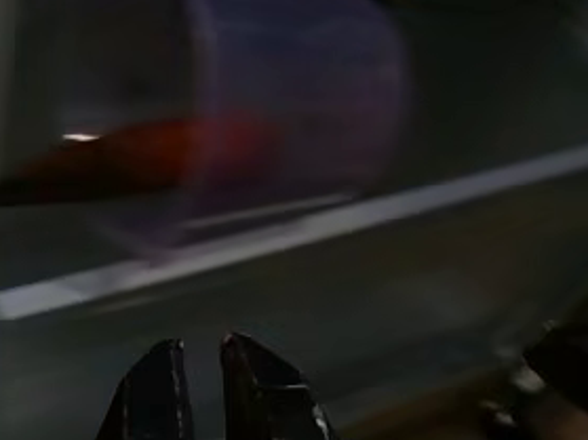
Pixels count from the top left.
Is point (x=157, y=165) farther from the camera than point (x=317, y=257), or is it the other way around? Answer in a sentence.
Point (x=317, y=257) lies farther out.
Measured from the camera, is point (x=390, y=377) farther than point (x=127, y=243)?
Yes.
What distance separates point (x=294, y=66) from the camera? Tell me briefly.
Looks like 30.0 centimeters.
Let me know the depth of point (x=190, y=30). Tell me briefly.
Depth: 28.3 centimeters.
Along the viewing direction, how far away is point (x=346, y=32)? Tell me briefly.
Somewhere near 31.8 centimeters.
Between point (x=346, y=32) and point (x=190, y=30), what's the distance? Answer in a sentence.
The distance is about 6.2 centimeters.
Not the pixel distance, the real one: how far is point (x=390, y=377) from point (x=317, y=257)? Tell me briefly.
roughly 20.6 centimeters
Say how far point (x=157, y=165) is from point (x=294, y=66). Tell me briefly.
Looks like 6.4 centimeters.
